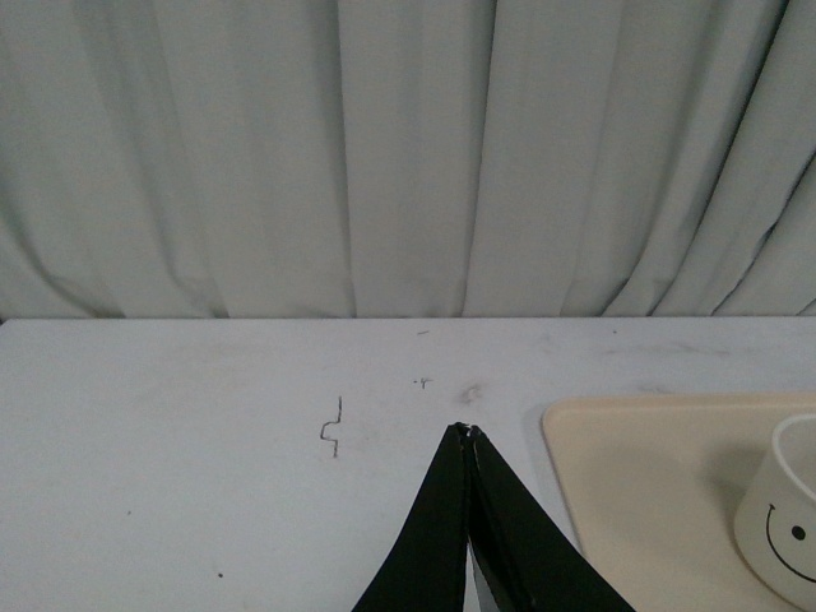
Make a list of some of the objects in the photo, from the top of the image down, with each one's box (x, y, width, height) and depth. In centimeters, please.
- white curtain: [0, 0, 816, 317]; 44.3 cm
- beige tray: [543, 394, 273, 218]; 37.6 cm
- white smiley face mug: [734, 414, 82, 198]; 29.5 cm

